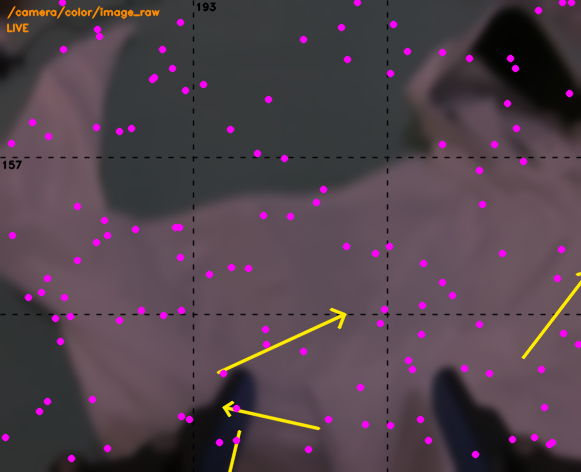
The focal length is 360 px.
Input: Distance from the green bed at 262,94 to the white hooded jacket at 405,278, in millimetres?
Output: 175 mm
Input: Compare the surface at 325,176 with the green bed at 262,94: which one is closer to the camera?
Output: the surface at 325,176
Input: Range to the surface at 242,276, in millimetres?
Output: 144 mm
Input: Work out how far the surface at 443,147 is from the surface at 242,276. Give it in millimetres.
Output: 149 mm
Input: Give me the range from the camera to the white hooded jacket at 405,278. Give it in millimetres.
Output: 152 mm
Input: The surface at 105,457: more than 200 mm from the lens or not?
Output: no
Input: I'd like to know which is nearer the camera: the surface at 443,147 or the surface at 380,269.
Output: the surface at 380,269
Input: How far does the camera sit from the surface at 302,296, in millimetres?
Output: 141 mm
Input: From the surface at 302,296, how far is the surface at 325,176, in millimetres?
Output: 84 mm
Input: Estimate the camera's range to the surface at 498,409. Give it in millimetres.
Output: 116 mm
